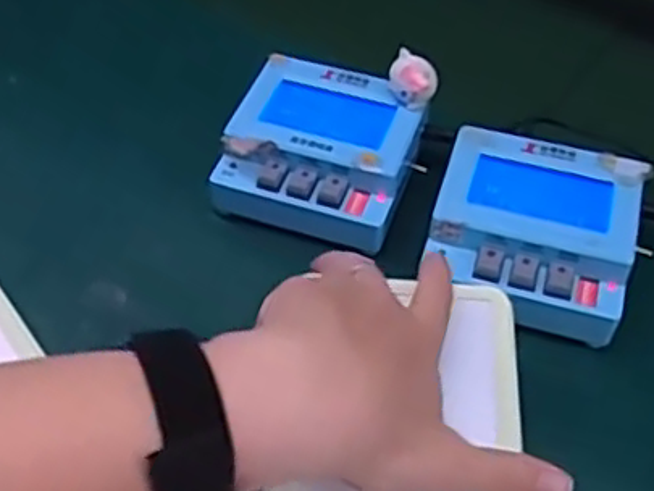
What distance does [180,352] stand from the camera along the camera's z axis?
301 millimetres

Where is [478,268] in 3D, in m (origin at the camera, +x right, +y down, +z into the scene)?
(0.077, 0.012, 0.462)

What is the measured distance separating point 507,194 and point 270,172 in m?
0.130

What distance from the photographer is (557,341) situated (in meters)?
0.463

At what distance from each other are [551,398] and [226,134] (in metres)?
0.222

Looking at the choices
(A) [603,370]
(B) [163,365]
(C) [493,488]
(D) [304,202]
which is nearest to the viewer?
(B) [163,365]

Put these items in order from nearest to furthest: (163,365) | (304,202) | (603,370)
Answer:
1. (163,365)
2. (603,370)
3. (304,202)

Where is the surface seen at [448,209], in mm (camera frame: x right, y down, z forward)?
(62, -19, 465)

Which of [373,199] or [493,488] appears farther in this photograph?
[373,199]

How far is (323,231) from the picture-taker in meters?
0.494

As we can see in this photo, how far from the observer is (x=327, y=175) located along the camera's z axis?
49.7cm

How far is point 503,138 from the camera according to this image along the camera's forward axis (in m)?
0.499

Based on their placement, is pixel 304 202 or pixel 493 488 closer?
pixel 493 488

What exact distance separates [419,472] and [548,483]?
68mm

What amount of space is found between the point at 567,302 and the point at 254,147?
7.32 inches

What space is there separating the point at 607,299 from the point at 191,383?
0.239 metres

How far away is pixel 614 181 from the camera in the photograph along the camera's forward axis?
48.2 cm

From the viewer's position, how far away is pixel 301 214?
501 millimetres

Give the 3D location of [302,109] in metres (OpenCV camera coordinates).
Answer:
(-0.014, -0.079, 0.520)

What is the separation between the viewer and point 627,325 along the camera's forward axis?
18.18 inches

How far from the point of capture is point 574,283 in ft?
1.491

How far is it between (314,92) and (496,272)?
0.156 meters

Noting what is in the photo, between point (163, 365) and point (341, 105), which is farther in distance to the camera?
point (341, 105)
